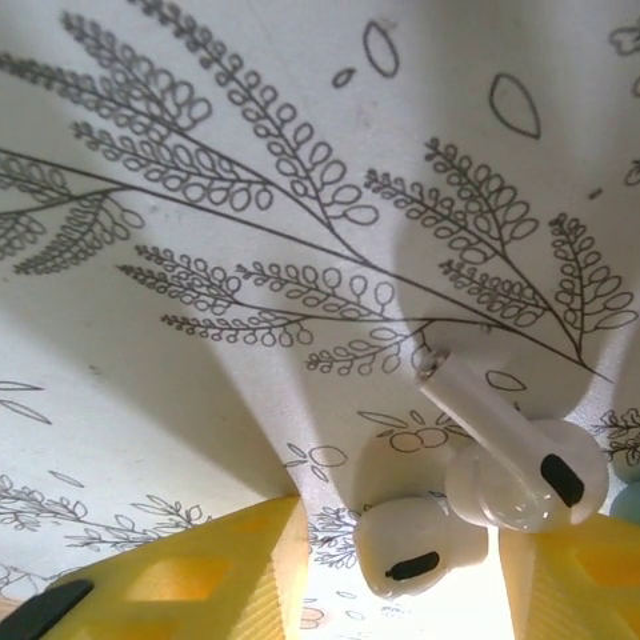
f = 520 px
Suppose the arm on whichever side of the frame is closer handles the glossy stemmed white earbud @ <534, 476>. Is that the left-side arm? Return JSON.
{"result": "no"}
Keeping the small white earbud @ <410, 539> visible while masking the glossy stemmed white earbud @ <534, 476>, from which side of the image should a card slide in: right or left? Return JSON.
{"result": "right"}
